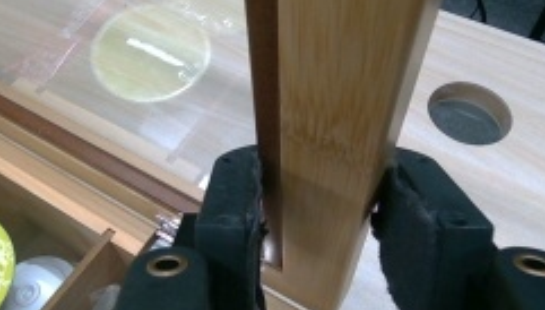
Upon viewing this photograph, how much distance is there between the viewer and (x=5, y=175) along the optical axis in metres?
0.18

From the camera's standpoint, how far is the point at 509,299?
0.206 ft

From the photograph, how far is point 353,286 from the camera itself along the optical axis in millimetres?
234

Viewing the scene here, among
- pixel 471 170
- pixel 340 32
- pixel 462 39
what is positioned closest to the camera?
pixel 340 32

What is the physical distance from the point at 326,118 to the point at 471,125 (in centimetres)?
24.9

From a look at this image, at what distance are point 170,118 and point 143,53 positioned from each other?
0.06 m

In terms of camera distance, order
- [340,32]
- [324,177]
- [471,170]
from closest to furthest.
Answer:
[340,32] < [324,177] < [471,170]

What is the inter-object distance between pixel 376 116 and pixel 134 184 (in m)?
0.12

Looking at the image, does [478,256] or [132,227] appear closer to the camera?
[478,256]

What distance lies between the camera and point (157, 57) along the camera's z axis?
32.5cm

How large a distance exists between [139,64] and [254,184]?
26.0 centimetres

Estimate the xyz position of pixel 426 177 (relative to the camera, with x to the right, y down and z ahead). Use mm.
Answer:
(27, 4, 87)

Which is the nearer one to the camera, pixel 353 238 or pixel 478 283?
pixel 478 283

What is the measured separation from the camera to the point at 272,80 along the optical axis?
76 mm

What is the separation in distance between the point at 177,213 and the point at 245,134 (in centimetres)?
12.8

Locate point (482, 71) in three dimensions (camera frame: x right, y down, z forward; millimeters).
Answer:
(136, -54, 316)

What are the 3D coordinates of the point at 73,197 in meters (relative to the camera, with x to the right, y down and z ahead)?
(-0.072, 0.015, 0.178)

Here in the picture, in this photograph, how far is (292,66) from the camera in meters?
0.07

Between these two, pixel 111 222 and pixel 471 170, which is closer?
pixel 111 222

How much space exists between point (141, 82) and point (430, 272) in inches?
10.60

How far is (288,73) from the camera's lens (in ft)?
0.23

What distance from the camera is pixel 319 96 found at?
0.07 metres

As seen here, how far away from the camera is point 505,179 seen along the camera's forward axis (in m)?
0.27
